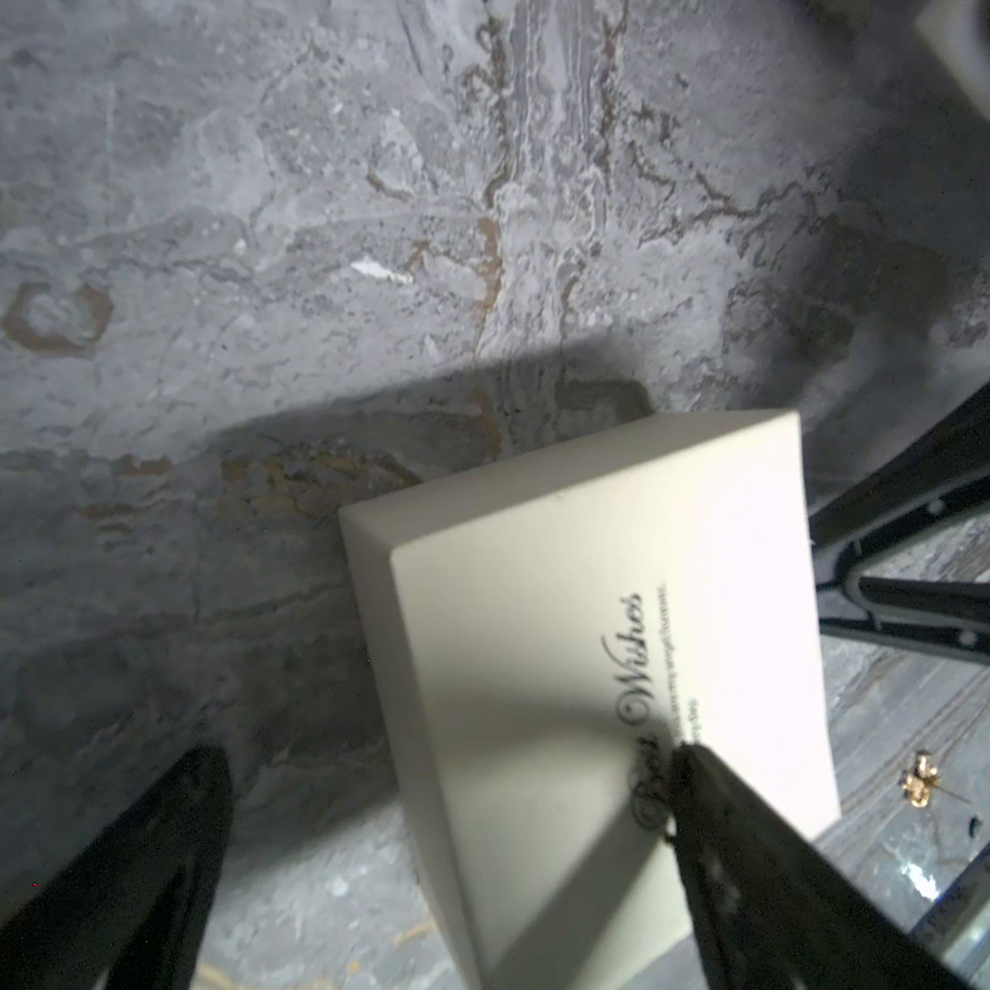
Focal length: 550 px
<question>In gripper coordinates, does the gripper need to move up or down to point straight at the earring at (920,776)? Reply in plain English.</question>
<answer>Shift down.</answer>
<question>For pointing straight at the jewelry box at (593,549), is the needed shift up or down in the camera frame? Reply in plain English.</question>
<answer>Needs to go up.</answer>
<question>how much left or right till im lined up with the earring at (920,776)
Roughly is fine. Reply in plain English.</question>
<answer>It's 6 inches to the right.</answer>
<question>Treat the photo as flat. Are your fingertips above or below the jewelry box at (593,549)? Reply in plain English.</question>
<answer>The fingertips appear below the jewelry box at (593,549) in the photo.</answer>
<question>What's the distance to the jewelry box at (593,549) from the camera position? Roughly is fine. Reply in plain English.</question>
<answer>3 inches or so.</answer>
